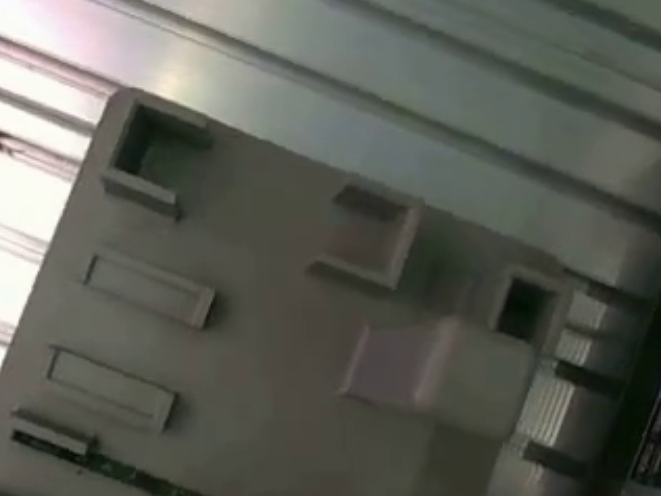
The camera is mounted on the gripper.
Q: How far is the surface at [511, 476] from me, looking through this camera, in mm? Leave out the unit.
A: 378
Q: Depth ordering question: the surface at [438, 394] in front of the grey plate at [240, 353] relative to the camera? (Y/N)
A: Y
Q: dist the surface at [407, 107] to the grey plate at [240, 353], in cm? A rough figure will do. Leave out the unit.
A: 13
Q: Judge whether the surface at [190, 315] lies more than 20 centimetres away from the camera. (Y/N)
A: Y
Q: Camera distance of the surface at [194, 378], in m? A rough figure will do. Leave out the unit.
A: 0.35
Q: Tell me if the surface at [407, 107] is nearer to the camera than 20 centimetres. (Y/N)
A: N
